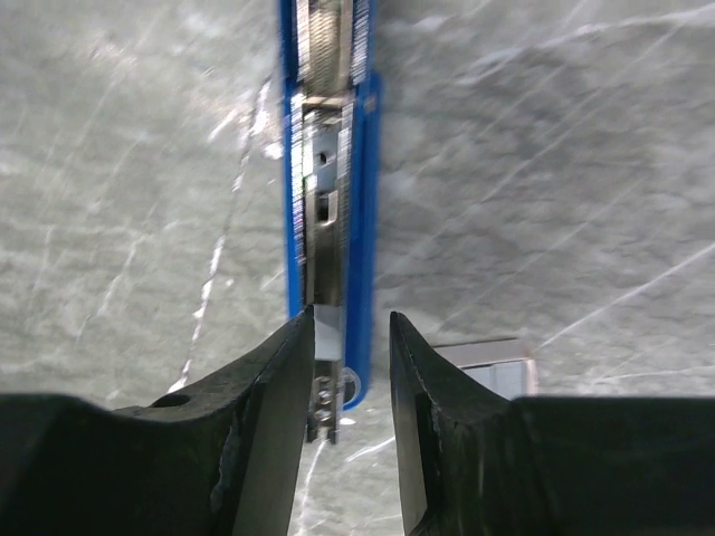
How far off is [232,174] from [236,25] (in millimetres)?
49

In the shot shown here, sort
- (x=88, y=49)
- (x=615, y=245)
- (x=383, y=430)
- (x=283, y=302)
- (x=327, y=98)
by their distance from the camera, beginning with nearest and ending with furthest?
1. (x=327, y=98)
2. (x=88, y=49)
3. (x=615, y=245)
4. (x=283, y=302)
5. (x=383, y=430)

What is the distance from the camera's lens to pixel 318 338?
159mm

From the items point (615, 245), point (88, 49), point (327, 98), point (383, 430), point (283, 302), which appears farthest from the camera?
point (383, 430)

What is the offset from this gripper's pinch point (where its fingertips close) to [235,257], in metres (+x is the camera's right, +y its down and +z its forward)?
(-0.048, -0.022, 0.029)

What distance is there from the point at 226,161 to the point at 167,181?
0.025 meters

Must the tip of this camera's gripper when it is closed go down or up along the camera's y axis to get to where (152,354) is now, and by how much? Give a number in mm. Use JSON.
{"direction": "down", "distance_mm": 24}

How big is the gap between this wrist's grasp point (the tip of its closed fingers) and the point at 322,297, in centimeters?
1.2

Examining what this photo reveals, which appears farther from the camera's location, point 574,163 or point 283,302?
point 283,302

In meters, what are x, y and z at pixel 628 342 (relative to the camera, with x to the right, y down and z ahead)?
(0.115, 0.033, 0.191)

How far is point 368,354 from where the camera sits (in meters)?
0.200

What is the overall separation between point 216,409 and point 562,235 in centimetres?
14.3

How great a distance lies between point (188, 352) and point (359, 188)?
0.124m

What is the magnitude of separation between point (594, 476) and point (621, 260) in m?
0.164

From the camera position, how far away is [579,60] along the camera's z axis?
0.135 m

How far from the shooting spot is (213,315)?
0.640ft

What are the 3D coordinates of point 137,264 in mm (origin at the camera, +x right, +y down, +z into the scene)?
(-95, -1, 183)

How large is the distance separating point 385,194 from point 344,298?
0.041 m

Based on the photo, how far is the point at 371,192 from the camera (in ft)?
0.506

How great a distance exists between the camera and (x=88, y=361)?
21.4 centimetres

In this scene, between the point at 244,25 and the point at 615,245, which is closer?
the point at 244,25

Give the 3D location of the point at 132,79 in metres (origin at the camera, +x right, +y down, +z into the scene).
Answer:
(-0.077, -0.062, 0.145)

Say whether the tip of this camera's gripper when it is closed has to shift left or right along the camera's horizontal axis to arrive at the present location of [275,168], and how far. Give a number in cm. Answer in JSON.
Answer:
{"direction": "left", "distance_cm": 2.7}

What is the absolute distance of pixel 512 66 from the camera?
0.449 ft

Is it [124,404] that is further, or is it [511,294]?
[124,404]

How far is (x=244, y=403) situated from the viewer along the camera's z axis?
74mm

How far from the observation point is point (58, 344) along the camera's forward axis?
21.0 centimetres
